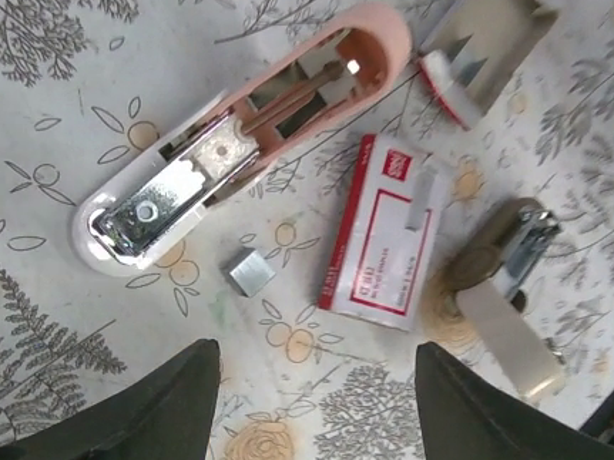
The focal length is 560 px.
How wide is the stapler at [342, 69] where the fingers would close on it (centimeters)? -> I'd say 2.6 centimeters.
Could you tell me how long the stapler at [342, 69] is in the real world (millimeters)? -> Around 115 millimeters long.
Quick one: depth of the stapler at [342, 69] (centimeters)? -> Roughly 14.0 centimeters.
